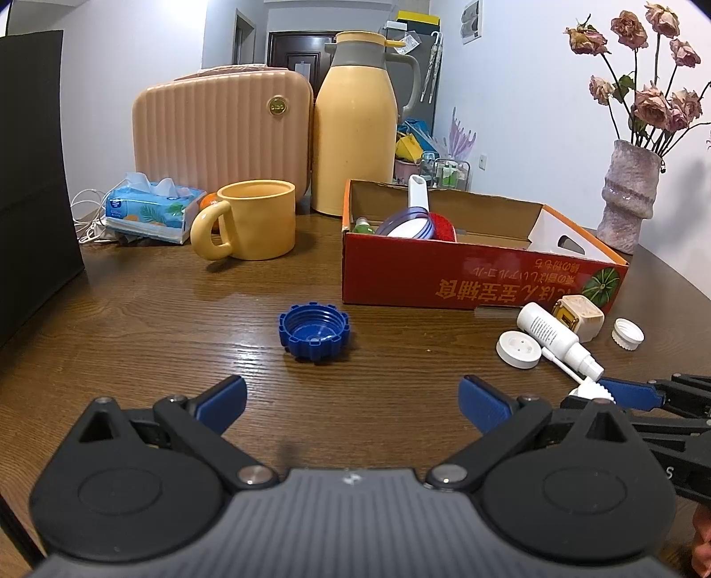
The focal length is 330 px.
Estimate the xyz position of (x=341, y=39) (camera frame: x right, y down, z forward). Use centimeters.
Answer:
(-1.9, -40.1, 40.3)

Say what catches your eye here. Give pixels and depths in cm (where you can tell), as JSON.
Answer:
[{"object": "tissue pack", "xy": [151, 209], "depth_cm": 37.2}, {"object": "yellow mug", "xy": [249, 220], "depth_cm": 34.6}, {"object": "blue cap", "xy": [315, 331]}, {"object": "peach case", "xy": [222, 134], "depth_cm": 43.6}, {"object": "red box", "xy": [471, 278], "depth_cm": 28.9}, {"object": "black bag", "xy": [31, 178]}]

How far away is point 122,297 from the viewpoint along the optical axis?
29.1cm

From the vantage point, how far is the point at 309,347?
22.8cm

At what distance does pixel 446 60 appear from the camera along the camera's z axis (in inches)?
87.11

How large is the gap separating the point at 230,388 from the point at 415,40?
126.37 inches

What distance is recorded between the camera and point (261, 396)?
0.21 meters

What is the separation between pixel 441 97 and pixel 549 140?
5.610ft

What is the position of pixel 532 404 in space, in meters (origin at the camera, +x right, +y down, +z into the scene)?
(0.055, 0.033, 0.088)

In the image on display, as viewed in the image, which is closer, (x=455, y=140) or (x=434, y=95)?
(x=455, y=140)

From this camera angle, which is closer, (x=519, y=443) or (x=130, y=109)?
(x=519, y=443)

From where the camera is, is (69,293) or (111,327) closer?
(111,327)

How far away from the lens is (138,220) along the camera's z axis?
375 mm

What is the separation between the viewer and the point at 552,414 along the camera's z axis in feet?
0.28

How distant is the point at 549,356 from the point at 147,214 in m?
0.49

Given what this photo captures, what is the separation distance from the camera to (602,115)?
0.75m

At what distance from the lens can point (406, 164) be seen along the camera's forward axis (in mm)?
2529

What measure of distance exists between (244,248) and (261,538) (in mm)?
354
